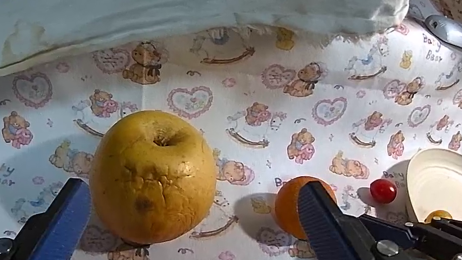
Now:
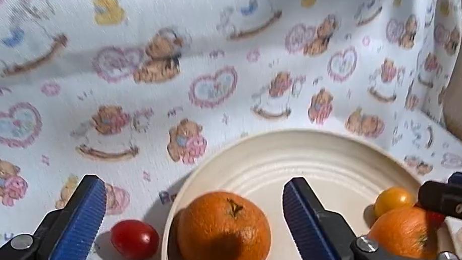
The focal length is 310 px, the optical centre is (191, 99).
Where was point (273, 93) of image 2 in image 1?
[438, 127]
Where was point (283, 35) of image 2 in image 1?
[454, 93]
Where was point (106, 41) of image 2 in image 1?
[398, 76]
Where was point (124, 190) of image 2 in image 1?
[366, 166]
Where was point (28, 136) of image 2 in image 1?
[331, 119]
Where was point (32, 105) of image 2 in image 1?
[346, 101]
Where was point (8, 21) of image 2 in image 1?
[368, 50]
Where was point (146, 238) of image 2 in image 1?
[392, 190]
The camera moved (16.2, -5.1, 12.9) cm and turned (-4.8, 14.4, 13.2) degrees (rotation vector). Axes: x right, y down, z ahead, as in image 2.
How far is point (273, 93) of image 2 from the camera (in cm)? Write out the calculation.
Same point in image 1: (438, 127)
Lens distortion: too large to triangulate
Depth ~ 24.2 cm
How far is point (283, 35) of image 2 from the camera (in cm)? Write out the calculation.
Same point in image 1: (454, 93)
Lens distortion: too large to triangulate
Depth ~ 20.8 cm
